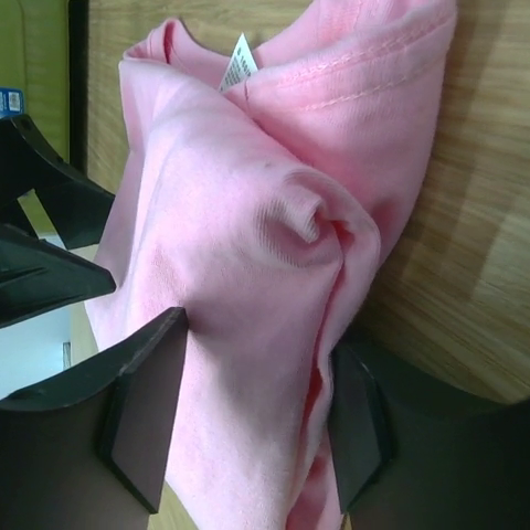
1. Which one's nearer to the gripper jaws — the pink cloth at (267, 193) or the small white tag at (242, 66)?
pink cloth
